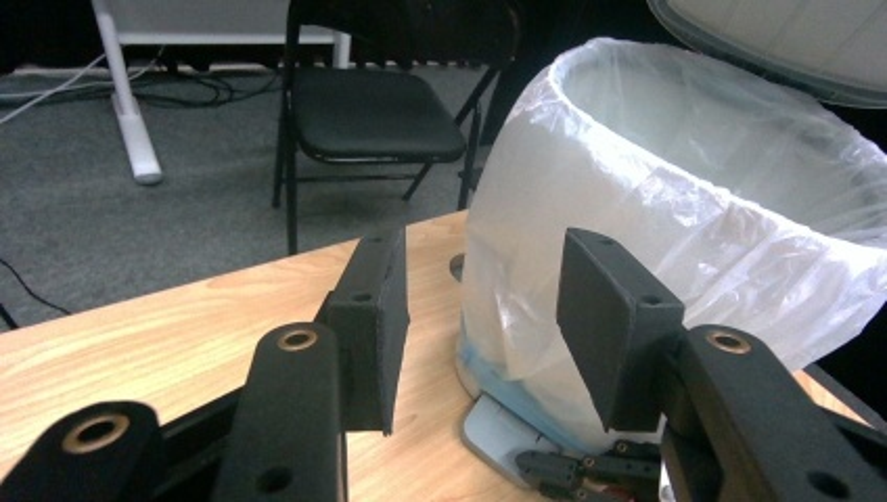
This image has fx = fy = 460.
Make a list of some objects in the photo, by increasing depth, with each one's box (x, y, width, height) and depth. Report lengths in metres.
1. white trash can: [458, 40, 429, 414], 0.172 m
2. black folding chair: [274, 0, 247, 253], 0.990 m

